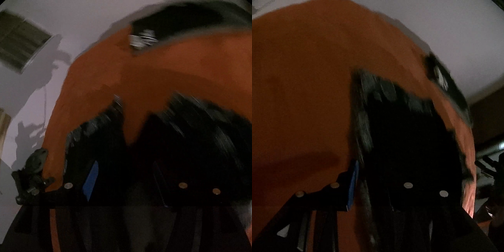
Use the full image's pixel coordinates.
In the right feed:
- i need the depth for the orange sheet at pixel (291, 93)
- It's roughly 12.4 centimetres from the lens.
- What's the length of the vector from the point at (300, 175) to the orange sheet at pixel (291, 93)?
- approx 10.6 centimetres
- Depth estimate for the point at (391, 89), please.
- I'd say 24.4 centimetres.
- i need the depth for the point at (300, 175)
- Depth: 10.1 centimetres.
